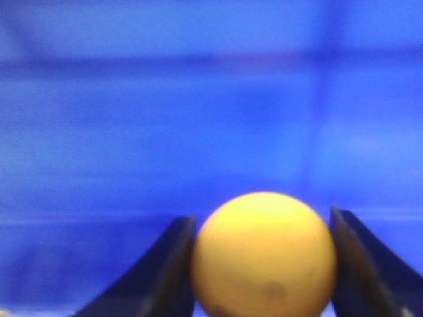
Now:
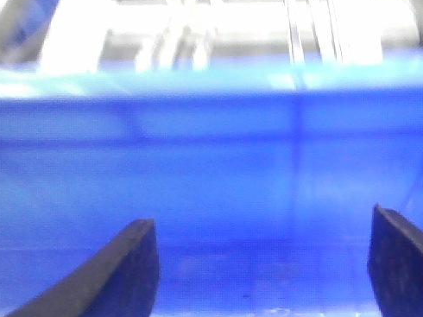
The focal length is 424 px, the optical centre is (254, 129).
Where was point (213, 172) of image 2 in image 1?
[184, 121]
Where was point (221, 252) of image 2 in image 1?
hidden
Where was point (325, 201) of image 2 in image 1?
[359, 164]
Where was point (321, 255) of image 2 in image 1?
hidden
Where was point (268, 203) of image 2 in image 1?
[272, 167]
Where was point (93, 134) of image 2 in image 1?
out of view
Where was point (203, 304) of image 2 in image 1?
hidden
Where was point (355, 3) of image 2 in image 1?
out of view
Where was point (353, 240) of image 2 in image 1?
[389, 213]
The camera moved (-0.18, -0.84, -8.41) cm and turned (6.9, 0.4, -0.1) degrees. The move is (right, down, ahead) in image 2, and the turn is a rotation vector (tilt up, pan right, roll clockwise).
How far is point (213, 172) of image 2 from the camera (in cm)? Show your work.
Same point in image 1: (184, 121)
Lens distortion: small
Without the rotation = (184, 121) rotated by (-6.9, -0.4, 0.1) degrees = (181, 172)
Shift in x = 181 - 213 = -32 px
Pixels from centre = 181 - 254 = -73 px
Depth = (focal length * move right - pixels from centre * move ahead) / shift = (424 * (-0.18) - (-73) * (-8.41)) / (-32) = (-76.32 - 613.93) / (-32) = -690.25 / (-32) = 21.6 cm
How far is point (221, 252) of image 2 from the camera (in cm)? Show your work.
Same point in image 1: hidden, so can't triangulate
Depth ≈ 29.0 cm
